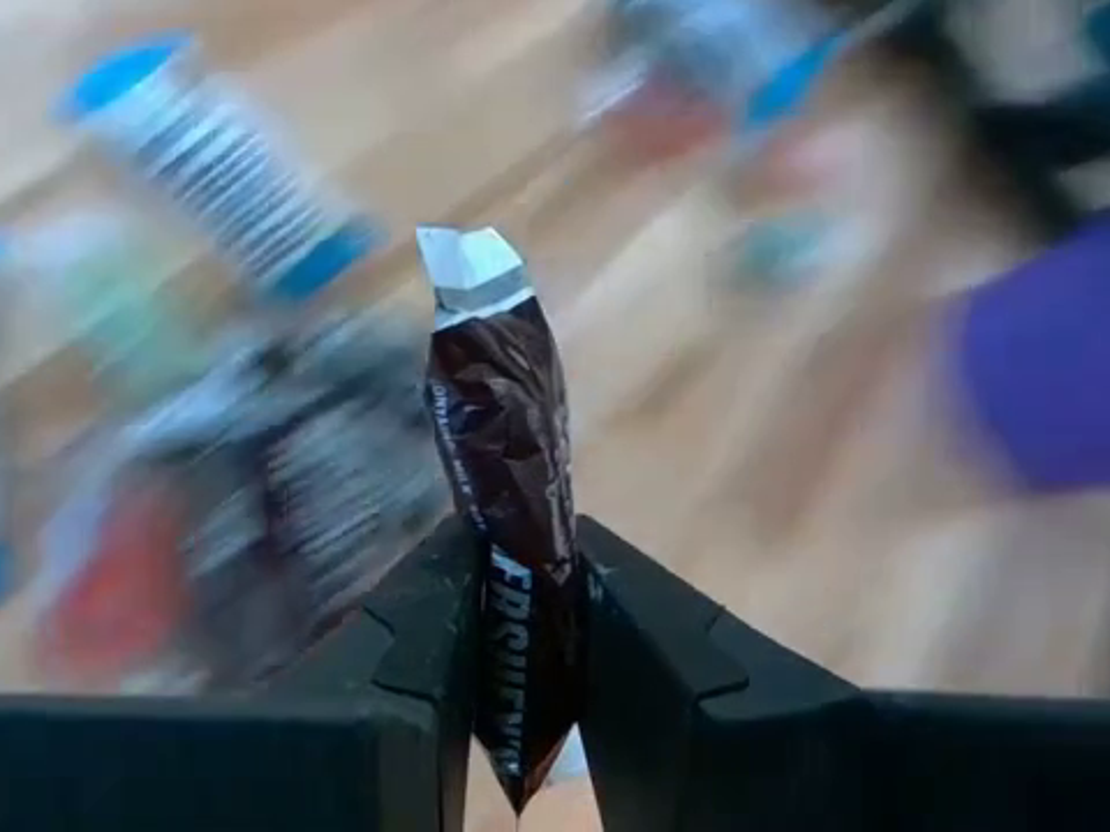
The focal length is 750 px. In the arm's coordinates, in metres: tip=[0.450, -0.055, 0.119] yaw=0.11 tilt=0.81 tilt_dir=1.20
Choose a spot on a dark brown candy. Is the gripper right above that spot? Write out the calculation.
Dark brown candy: at (496, 382)
Where the gripper would land: (318, 617)
Offset right in the image ≈ -0.020 m (measured in the arm's xy plane; from this camera angle, the point appears right of the landing spot)
Offset up in the image ≈ 0.013 m
Image right, in the arm's axes = (cos(yaw), sin(yaw)) = (cos(0.11), sin(0.11)) = (0.994, 0.110)
Image up, in the arm's axes = (-sin(yaw), cos(yaw)) = (-0.110, 0.994)
Move = offset right × image right + offset up × image up = -0.020 × (0.994, 0.110) + 0.013 × (-0.110, 0.994) = (-0.021, 0.011) m
Target = tip + move = (0.450, -0.055) + (-0.021, 0.011) = (0.429, -0.044) m
Distance to move = √((-0.021)² + 0.011²) = 0.024 m
Lined up (within 0.02 m)? 0.024 ≥ 0.02, so no
